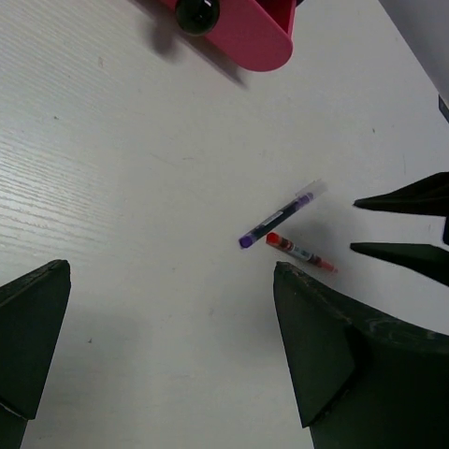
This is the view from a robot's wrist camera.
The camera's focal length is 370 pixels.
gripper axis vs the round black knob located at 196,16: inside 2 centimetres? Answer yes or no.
no

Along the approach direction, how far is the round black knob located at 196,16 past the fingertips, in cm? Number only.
18.0

